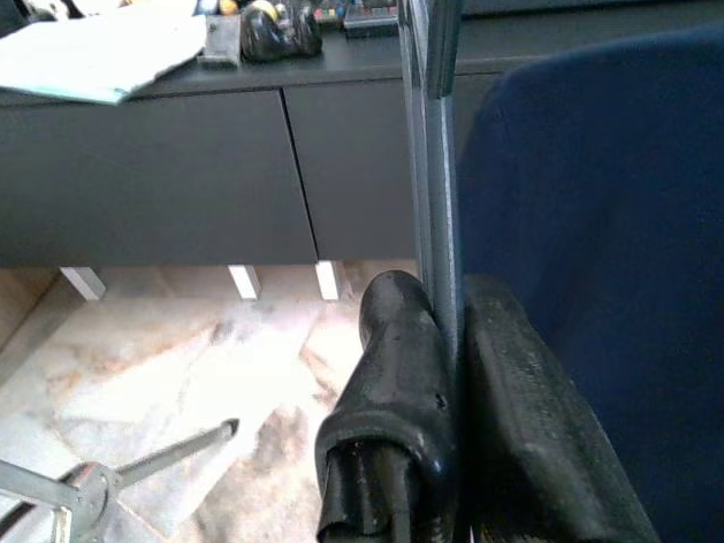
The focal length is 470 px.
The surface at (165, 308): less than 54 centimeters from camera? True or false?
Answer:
false
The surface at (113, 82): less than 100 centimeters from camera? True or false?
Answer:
true
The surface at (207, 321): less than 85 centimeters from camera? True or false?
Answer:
false
